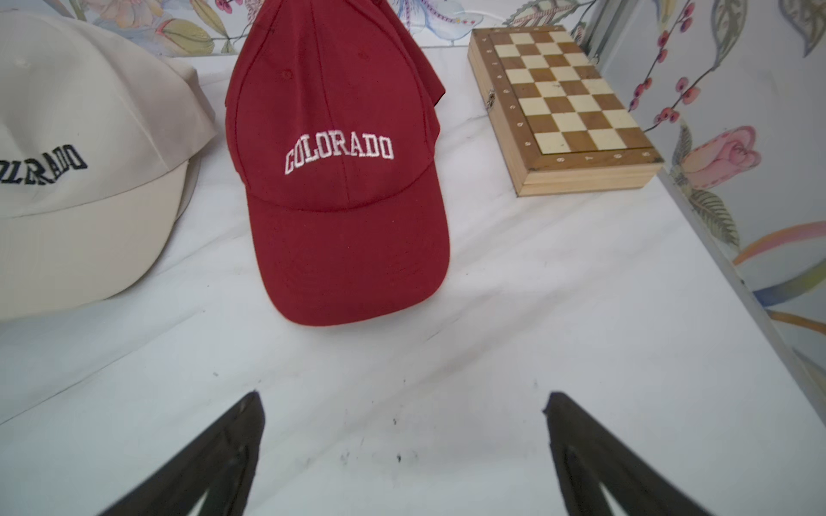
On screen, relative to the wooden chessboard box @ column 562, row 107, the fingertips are lower.
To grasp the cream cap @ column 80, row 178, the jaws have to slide left.
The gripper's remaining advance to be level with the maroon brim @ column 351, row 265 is 11.4 cm.
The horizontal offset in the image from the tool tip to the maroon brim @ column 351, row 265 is 3.8 cm to the left.
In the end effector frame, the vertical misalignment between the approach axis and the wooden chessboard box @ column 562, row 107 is 7.6 cm up.
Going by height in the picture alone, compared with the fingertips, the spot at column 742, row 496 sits lower.
